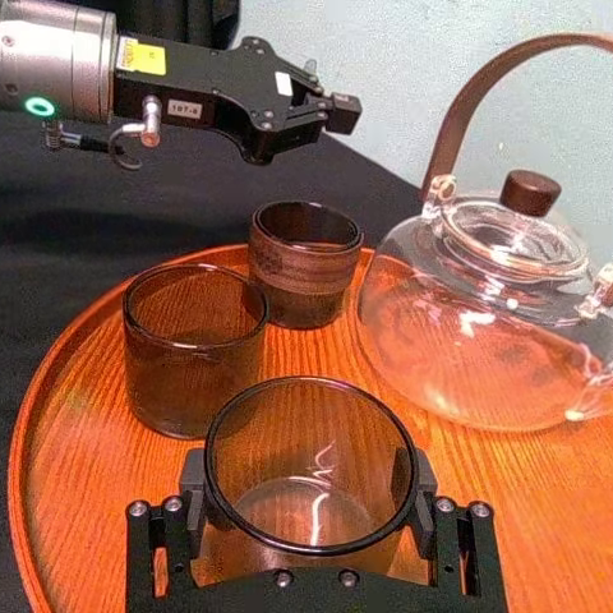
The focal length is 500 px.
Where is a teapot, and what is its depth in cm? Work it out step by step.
Pixel: (491, 319)
Endpoints: (524, 42), (524, 429)
Size in the image = 429 - 42 = 387 px
True size ≈ 19.1 cm
Distance = focal length * true size / size in the image = 500 * 19.1 / 387 = 24.7 cm
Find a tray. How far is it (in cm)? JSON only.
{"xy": [593, 498], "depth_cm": 24.6}
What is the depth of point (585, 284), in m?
0.243
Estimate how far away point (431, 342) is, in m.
0.258
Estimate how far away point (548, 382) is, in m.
0.248
